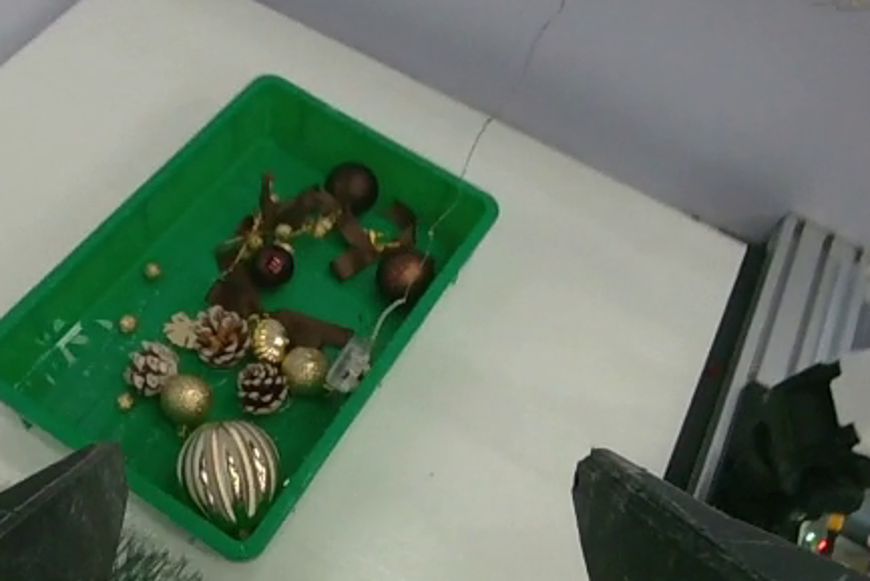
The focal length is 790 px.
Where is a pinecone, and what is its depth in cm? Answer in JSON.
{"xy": [264, 389], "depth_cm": 58.4}
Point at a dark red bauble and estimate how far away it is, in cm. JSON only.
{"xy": [354, 185], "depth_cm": 67.3}
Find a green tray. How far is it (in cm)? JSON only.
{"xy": [51, 358], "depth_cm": 60.5}
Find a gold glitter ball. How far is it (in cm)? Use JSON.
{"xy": [270, 336], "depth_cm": 60.7}
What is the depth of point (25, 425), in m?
0.577
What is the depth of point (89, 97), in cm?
73.9
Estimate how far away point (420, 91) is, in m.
0.800
